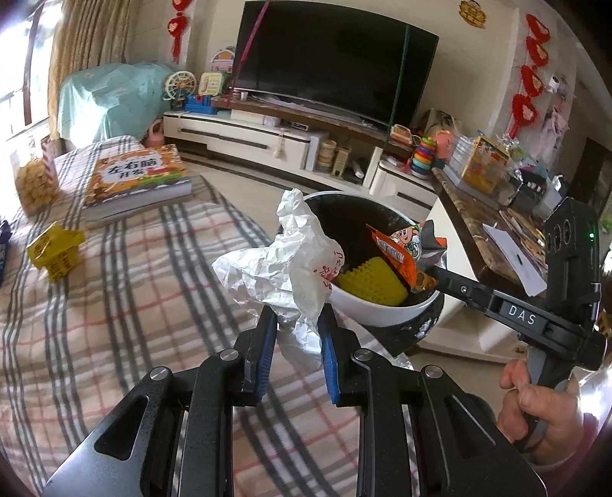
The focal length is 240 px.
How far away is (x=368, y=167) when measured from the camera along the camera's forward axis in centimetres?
126.7

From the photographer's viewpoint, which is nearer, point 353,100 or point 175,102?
point 353,100

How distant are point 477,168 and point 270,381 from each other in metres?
0.967

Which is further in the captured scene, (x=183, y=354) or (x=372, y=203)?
(x=372, y=203)

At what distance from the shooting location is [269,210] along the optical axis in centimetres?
119.6

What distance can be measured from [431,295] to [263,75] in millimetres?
1557

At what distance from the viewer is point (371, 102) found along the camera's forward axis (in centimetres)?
109.6

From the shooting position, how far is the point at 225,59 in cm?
127.0

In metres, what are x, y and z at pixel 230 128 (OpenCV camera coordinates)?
(-0.400, -0.773, 1.297)

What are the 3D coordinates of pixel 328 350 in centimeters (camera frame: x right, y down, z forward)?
(1.3, 3.7, 8.3)

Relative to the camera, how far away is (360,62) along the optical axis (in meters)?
0.963

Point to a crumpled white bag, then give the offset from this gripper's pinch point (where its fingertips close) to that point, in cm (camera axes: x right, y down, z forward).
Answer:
[283, 264], offset (-0.4, -2.9, -3.0)

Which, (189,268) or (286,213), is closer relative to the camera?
(286,213)

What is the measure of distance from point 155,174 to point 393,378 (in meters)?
0.359

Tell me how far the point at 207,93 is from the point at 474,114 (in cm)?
186.0

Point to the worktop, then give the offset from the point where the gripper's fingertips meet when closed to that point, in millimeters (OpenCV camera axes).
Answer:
(115, 291), offset (-164, 1, 38)

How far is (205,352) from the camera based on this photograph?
0.161 metres

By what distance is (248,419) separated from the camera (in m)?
0.127

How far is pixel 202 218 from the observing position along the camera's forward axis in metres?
0.257
